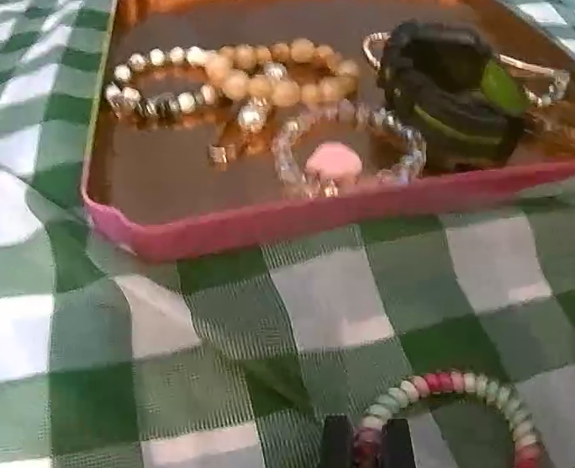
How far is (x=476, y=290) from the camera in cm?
15.8

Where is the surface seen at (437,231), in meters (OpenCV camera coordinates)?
(0.052, -0.001, 0.176)

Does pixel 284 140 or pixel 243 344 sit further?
pixel 284 140

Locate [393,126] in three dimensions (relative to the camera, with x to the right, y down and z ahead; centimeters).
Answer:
(4.4, -4.6, 21.5)

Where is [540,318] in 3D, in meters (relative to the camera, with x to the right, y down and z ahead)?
(0.081, 0.026, 0.150)

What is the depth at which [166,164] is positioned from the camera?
20.7 centimetres

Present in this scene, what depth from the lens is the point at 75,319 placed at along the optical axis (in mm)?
152

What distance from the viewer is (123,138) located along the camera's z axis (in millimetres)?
220

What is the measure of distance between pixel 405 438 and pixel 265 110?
158 millimetres

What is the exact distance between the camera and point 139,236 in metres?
0.162

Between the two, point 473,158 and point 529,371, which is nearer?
point 529,371

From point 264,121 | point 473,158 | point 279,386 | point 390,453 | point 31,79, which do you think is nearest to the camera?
point 390,453

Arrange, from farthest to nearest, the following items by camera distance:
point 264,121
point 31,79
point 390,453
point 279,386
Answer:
point 31,79, point 264,121, point 279,386, point 390,453

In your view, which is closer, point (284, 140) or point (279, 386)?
point (279, 386)

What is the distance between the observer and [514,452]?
120 mm

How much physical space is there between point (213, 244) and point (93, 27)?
0.216 meters

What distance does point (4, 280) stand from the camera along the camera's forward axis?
0.530 ft

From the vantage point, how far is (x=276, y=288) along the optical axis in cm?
16.0

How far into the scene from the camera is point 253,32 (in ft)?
0.975

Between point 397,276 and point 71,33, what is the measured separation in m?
0.260

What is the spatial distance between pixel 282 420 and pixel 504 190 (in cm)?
11.9

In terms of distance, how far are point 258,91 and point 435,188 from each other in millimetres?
91

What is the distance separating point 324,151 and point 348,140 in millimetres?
17
